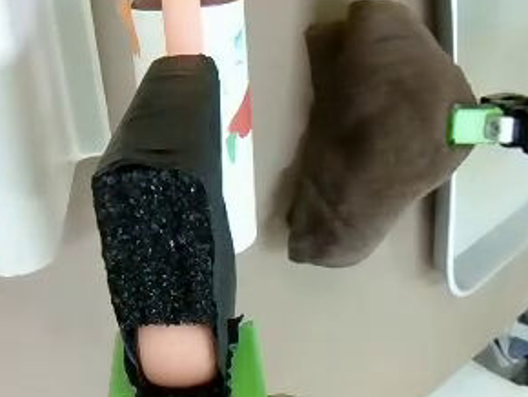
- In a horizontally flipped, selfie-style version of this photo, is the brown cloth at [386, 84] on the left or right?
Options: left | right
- left
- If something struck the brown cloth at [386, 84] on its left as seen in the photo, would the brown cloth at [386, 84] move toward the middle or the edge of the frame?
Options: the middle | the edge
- the edge
